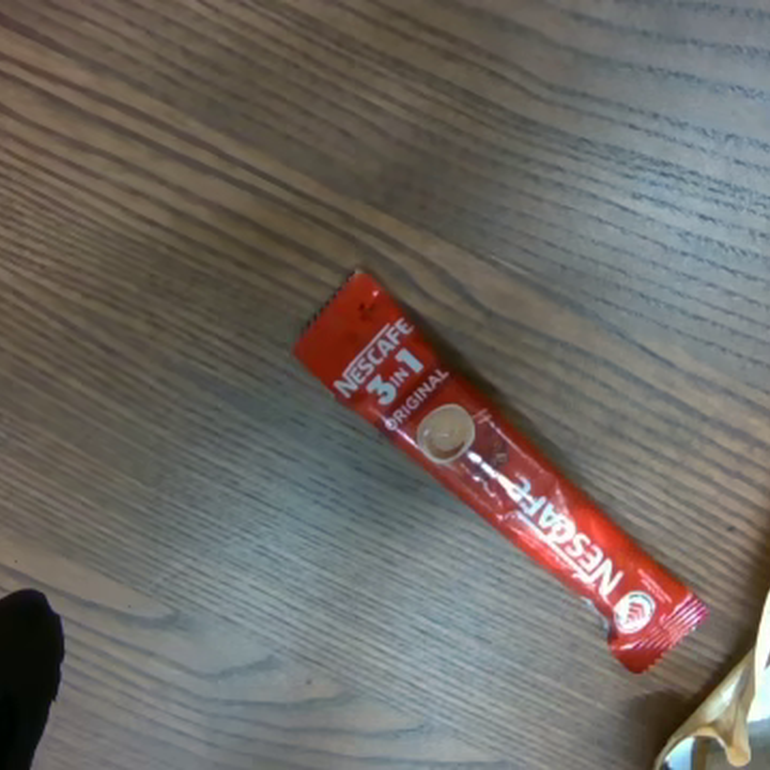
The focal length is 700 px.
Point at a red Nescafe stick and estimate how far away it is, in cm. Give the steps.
Location: (364, 349)
Opposite edges: (325, 309), (668, 647)
Span in pixels = √((668 - 325)² + (647 - 309)²) = 482 px
Actual span ≈ 15.4 cm
Distance = focal length · actual span / span in pixels = 700 · 15.4 / 482 = 22.4 cm
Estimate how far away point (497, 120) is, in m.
0.20
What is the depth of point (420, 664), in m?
0.25
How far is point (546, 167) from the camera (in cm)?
19.7
